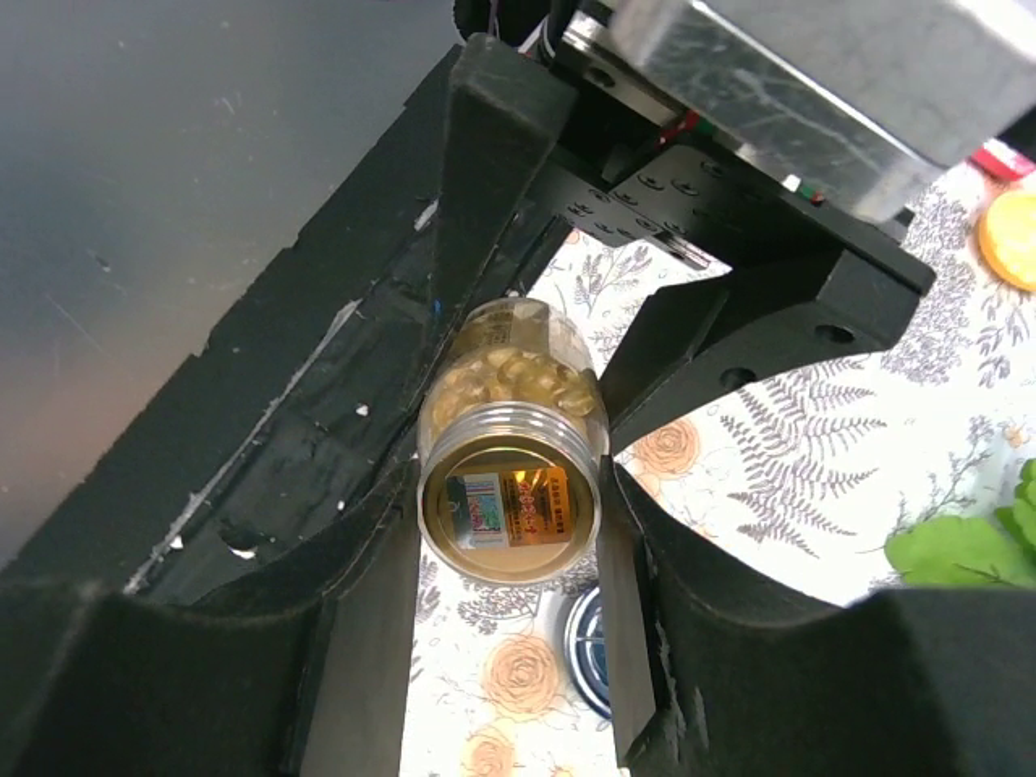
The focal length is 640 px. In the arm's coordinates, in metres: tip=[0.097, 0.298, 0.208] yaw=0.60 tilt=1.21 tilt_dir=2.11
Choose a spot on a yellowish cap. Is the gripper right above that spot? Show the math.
Yellowish cap: at (505, 507)
Where the gripper would land: (512, 477)
Offset right in the picture ≈ -0.003 m
Offset up in the picture ≈ -0.009 m
Picture right, in the arm's axes = (cos(yaw), sin(yaw)) = (cos(0.60), sin(0.60)) = (0.825, 0.565)
Picture up, in the arm's axes = (-sin(yaw), cos(yaw)) = (-0.565, 0.825)
Move = offset right * picture right + offset up * picture up = -0.003 * (0.825, 0.565) + (-0.009) * (-0.565, 0.825) = (0.003, -0.009) m
New position = tip + move = (0.097, 0.298) + (0.003, -0.009) = (0.100, 0.289) m
Distance to move = sqrt(0.003^2 + (-0.009)^2) = 0.009 m
Lined up (within 0.02 m)? 0.009 < 0.02, so yes
